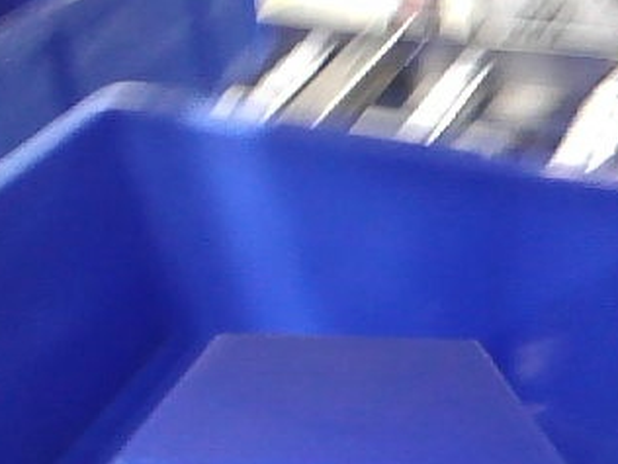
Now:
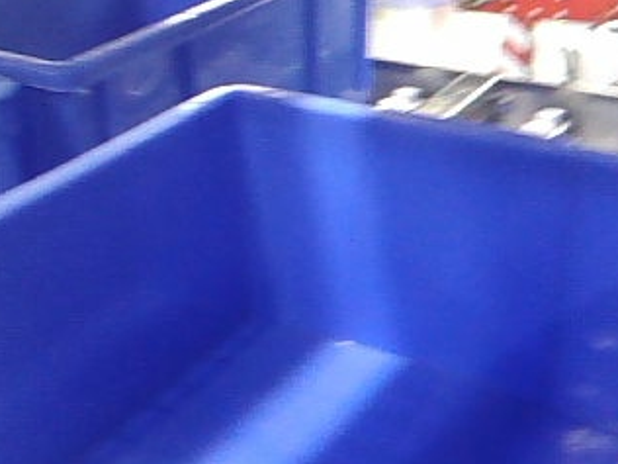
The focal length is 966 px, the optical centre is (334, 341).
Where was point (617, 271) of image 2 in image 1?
[557, 281]
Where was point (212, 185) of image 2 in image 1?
[104, 209]
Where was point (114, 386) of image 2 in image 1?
[17, 450]
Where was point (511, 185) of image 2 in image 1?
[436, 195]
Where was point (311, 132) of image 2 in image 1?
[210, 144]
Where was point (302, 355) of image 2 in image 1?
hidden
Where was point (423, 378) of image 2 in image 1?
hidden
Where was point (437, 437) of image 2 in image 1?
out of view
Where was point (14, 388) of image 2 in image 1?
out of view
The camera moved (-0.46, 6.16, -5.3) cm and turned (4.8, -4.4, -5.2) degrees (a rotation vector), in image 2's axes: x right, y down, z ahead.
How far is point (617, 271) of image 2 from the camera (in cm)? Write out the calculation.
In image 1: (557, 281)
Lens distortion: small
Without the rotation = (557, 281) rotated by (-4.8, 4.4, 5.2) degrees = (637, 386)
Shift in y = 386 - 271 = 115 px
Pixels from centre = 386 - 341 = 45 px
Depth = (focal length * move down - pixels from centre * move ahead) / shift = (966 * 6.16 - 45 * (-5.3)) / 115 = (5950.56 - (-238.5)) / 115 = 6189.06 / 115 = 53.8 cm
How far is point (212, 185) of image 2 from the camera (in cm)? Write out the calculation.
In image 1: (104, 209)
Lens distortion: small
Without the rotation = (104, 209) rotated by (-4.8, 4.4, 5.2) degrees = (192, 275)
Shift in y = 275 - 185 = 90 px
Pixels from centre = 275 - 341 = -66 px
Depth = (focal length * move down - pixels from centre * move ahead) / shift = (966 * 6.16 - (-66) * (-5.3)) / 90 = (5950.56 - 349.8) / 90 = 5600.76 / 90 = 62.2 cm
